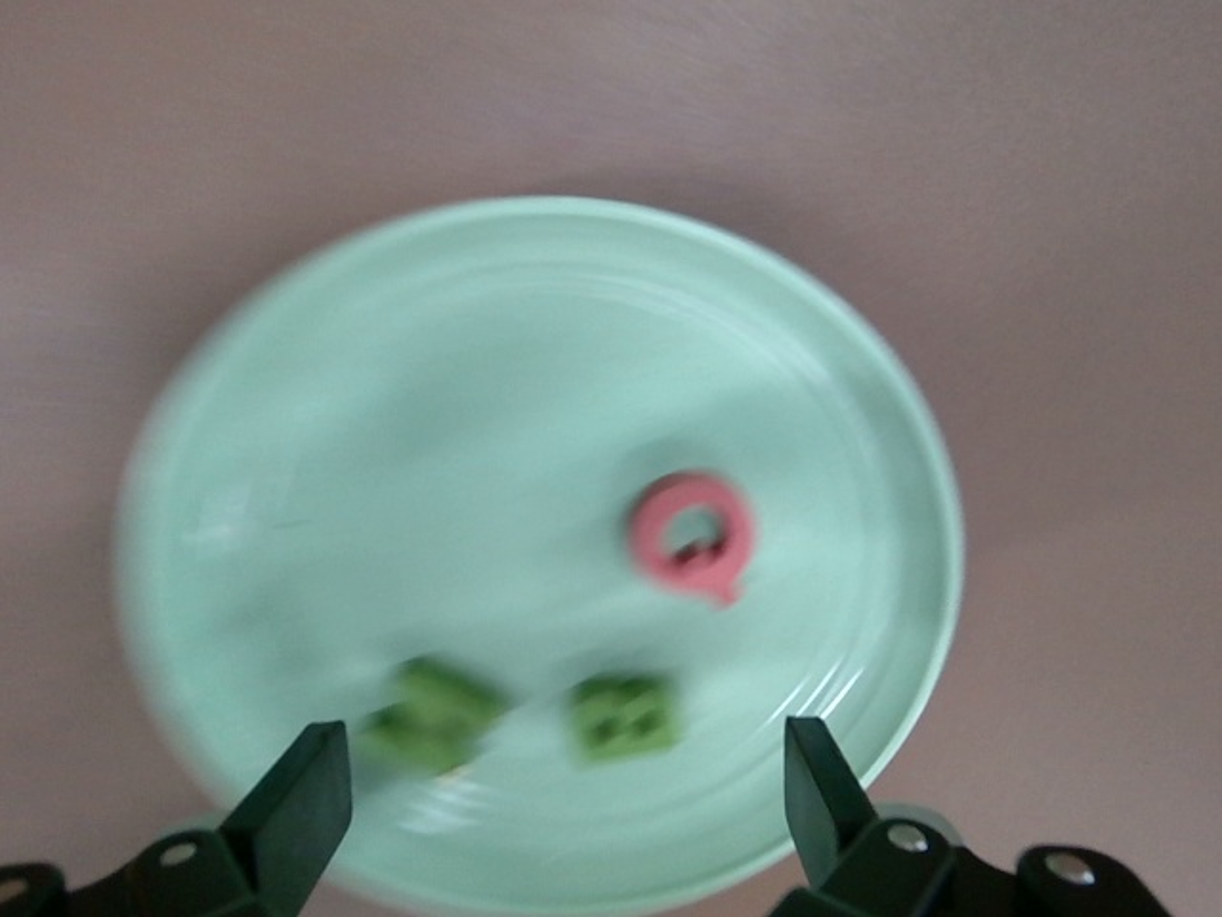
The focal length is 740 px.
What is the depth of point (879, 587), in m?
0.20
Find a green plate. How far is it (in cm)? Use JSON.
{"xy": [392, 469], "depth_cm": 18.7}
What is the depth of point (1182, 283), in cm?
18.4
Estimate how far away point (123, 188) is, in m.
0.16
